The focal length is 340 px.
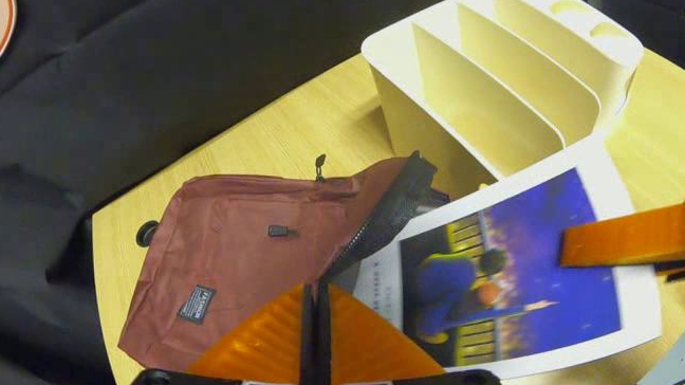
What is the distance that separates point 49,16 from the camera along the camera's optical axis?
24.3 cm

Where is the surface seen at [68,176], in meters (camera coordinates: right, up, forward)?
(-0.487, 0.018, 0.460)

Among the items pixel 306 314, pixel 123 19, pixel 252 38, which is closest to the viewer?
pixel 306 314

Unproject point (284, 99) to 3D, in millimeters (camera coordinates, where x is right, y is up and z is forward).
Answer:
(-107, 198, 609)

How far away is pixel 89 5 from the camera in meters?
0.269

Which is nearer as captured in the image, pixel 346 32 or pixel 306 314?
pixel 306 314

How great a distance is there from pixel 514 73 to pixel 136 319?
0.604m

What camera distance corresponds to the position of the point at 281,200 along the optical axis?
16.50 inches

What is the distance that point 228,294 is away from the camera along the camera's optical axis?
36.1 cm

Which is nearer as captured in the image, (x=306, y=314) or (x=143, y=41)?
(x=306, y=314)

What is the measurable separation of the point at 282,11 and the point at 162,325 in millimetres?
523

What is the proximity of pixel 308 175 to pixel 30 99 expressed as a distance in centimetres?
45.2

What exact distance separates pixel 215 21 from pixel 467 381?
50.7cm

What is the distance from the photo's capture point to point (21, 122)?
0.328m

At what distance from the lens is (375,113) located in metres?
0.541

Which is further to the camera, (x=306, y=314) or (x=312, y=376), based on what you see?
(x=306, y=314)

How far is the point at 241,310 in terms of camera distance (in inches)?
13.77

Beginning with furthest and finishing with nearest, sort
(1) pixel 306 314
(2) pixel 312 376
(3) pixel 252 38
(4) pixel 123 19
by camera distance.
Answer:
(3) pixel 252 38 > (4) pixel 123 19 > (1) pixel 306 314 > (2) pixel 312 376

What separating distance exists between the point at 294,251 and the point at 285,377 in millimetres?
306

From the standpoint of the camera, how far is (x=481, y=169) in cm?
29.4

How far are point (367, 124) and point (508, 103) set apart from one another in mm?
259

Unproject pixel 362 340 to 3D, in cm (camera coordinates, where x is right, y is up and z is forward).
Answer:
(0.8, -5.5, 10.2)

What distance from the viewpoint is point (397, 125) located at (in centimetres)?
41.7
